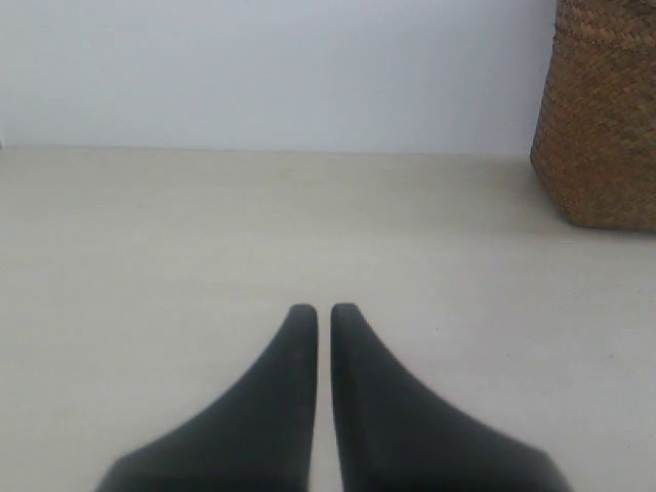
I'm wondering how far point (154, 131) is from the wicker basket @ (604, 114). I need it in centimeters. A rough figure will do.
53 centimeters
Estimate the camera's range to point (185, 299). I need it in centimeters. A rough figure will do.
43 centimeters
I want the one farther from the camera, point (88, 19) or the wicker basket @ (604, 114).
point (88, 19)
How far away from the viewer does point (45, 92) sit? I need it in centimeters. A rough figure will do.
66 centimeters
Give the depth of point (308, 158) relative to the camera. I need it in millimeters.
670 millimeters
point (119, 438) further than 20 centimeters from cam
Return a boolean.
true
